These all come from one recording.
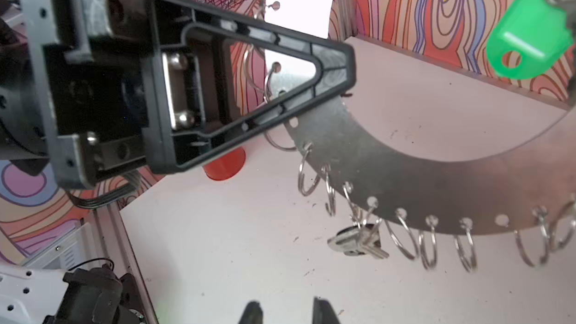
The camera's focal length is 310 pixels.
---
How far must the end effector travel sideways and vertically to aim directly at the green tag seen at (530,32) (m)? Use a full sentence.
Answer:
Along its own axes, the gripper should go toward the green tag seen at (530,32) by 0.082 m to the right and 0.072 m up.
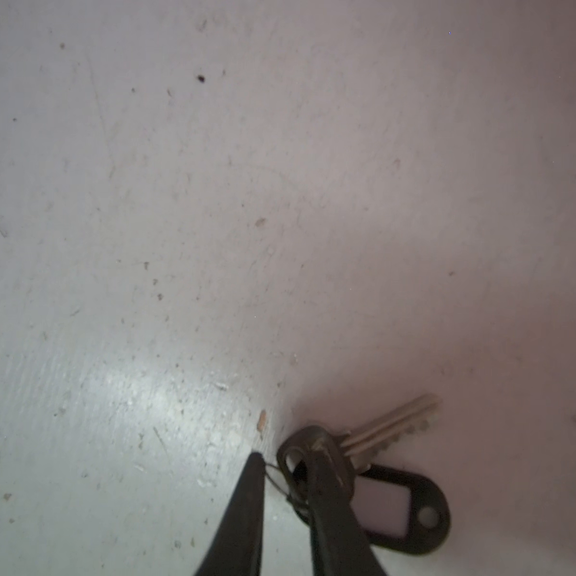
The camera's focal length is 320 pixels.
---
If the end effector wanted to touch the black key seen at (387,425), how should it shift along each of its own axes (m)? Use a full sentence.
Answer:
Your fingertips get to the black key seen at (387,425) if you move the hand 0.034 m to the right, 0.007 m up and 0.009 m forward.
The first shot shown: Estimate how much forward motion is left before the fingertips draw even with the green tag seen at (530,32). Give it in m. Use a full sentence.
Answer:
The forward offset of the green tag seen at (530,32) from the gripper's fingertips along the gripper's pointing direction is 0.042 m.
